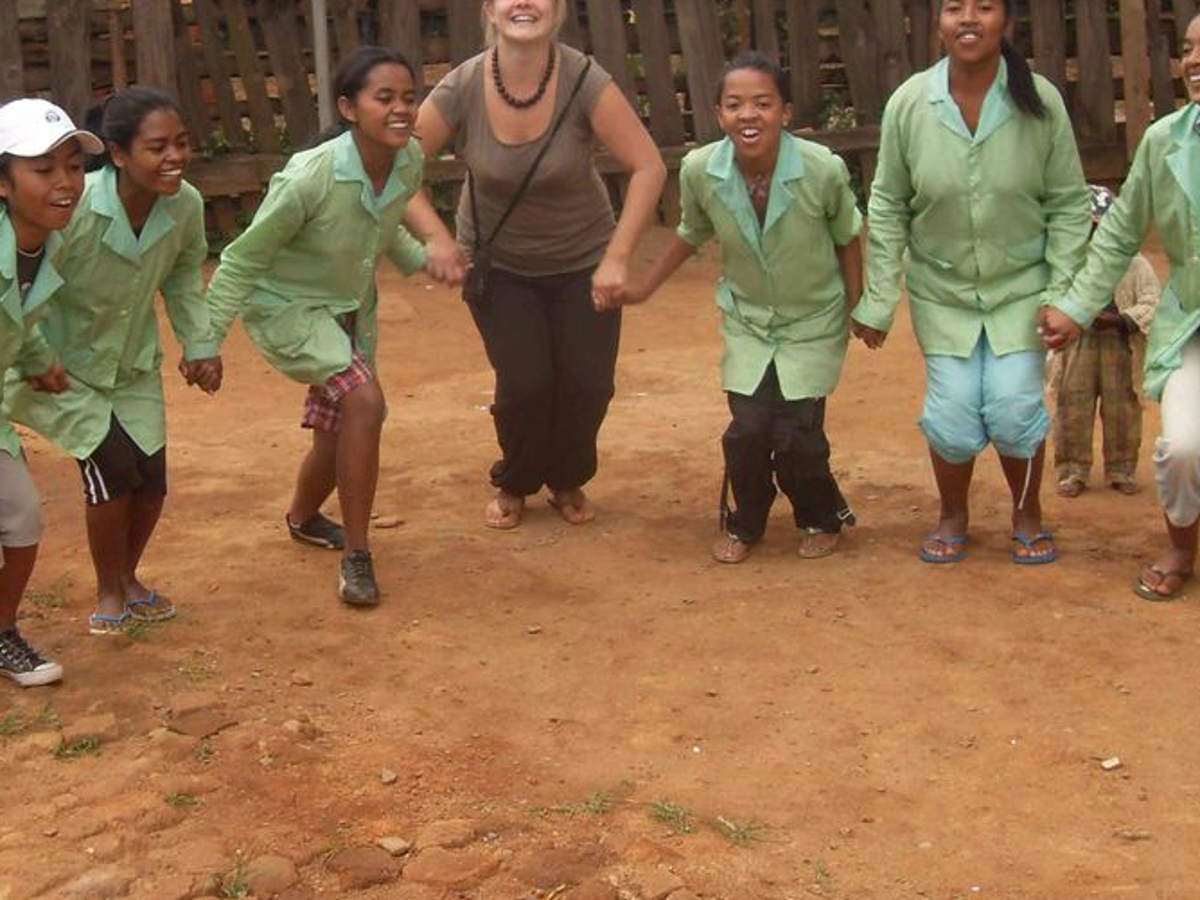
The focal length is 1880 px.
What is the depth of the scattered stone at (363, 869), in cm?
372.9
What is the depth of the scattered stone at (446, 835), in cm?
387.9
